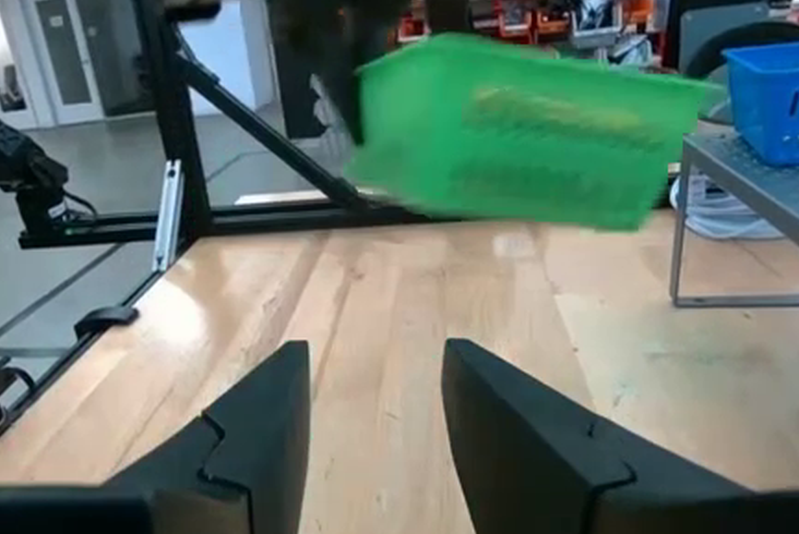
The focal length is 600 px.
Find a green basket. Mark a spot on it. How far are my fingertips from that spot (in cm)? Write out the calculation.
Where the fingertips would meet: pixel (374, 362), depth ≈ 10.9 cm
Green basket: pixel (512, 132), depth ≈ 20.5 cm
Forward = object depth - fingertip depth = 20.5 - 10.9 = 9.6 cm
Right of the fingertips ≈ 5.7 cm
Down from the fingertips ≈ -6.3 cm
Straight-line distance = sqrt(forward^2 + right^2 + down^2) = sqrt(9.6^2 + 5.7^2 + (-6.3)^2) = 12.8 cm
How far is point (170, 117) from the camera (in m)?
0.747
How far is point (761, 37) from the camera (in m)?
0.544
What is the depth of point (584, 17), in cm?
204.6
